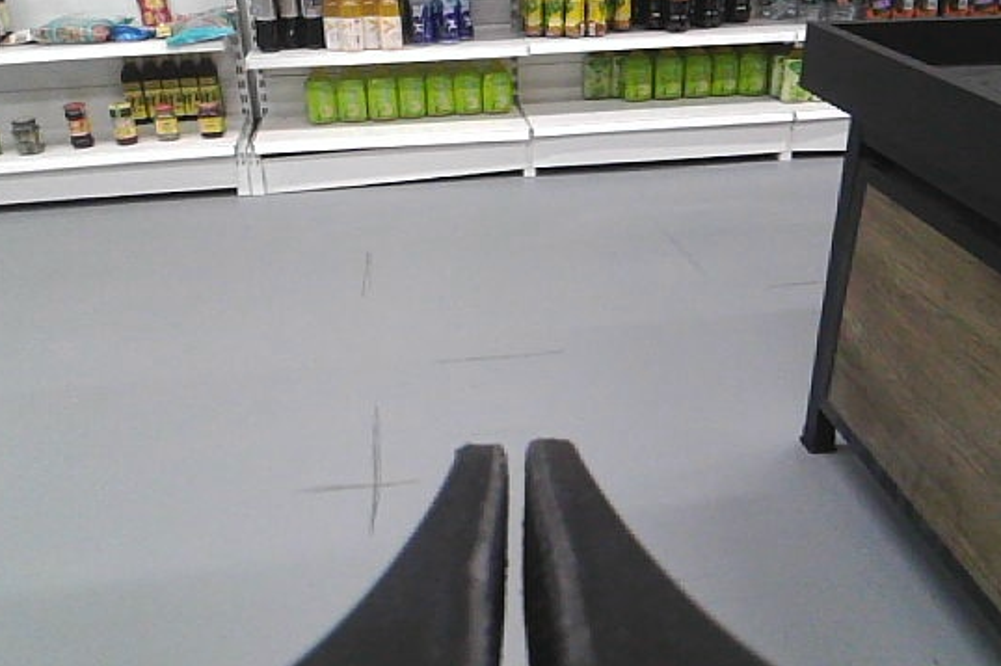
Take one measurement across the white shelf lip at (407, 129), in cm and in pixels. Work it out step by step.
Actual span: about 90.2 cm
Opposite edges: (253, 137), (524, 123)
Apparent span = sqrt((524 - 253)^2 + (137 - 123)^2) = 271 px
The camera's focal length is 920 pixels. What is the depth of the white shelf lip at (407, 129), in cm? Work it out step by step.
Depth = focal length * actual span / apparent span = 920 * 90.2 / 271 = 306.2 cm
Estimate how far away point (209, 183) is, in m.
2.999
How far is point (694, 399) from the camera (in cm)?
188.1
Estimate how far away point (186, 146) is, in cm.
299.3
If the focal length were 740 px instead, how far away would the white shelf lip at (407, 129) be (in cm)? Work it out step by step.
Depth = focal length * actual span / apparent span = 740 * 90.2 / 271 = 246.3 cm
